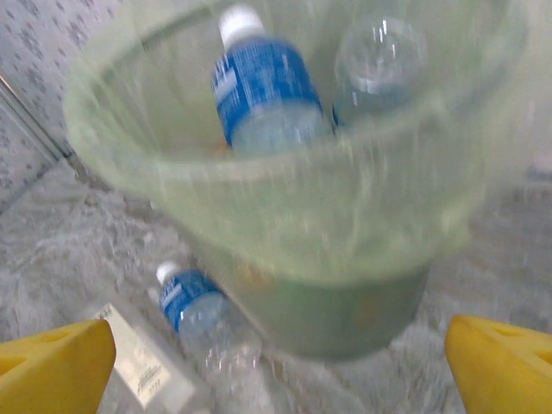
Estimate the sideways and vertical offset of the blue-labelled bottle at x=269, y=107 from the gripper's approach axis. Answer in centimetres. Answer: It's 0.5 cm to the left and 4.3 cm up in the gripper's frame.
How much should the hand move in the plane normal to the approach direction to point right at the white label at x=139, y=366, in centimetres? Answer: The sideways and vertical offset from the gripper's axis to the white label at x=139, y=366 is 13.2 cm to the left and 20.1 cm down.
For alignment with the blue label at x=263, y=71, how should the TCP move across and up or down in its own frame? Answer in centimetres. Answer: To line the gripper up with the blue label at x=263, y=71 in its own frame, it should move 0.8 cm to the left and 6.1 cm up.
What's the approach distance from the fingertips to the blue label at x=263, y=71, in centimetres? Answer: 13.4 cm along the approach axis.
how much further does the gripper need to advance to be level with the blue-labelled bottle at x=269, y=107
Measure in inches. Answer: Around 4.8 in forward.
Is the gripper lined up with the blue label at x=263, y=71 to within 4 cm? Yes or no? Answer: No.
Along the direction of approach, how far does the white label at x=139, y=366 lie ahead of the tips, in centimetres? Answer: The white label at x=139, y=366 is 15.4 cm ahead.
